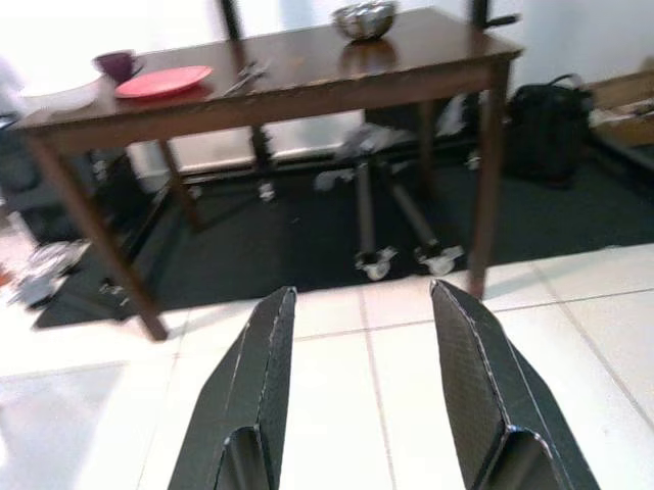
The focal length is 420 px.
Q: Distance from camera: which is greater, the metal bowl at x=365, y=18 or the dark wooden table at x=306, y=88?
[A] the dark wooden table
[B] the metal bowl
A: B
Q: How far from the camera would you say the pink plate at x=165, y=82 is?
[A] 86.4 cm
[B] 155.1 cm
A: A
Q: Which one is deeper in the image, the spot at pixel x=544, y=412 or the spot at pixel x=596, y=381?
[A] the spot at pixel x=596, y=381
[B] the spot at pixel x=544, y=412
A: A
Q: The spot at pixel x=586, y=263 is it farther from camera than the spot at pixel x=366, y=51?
[A] No
[B] Yes
A: B
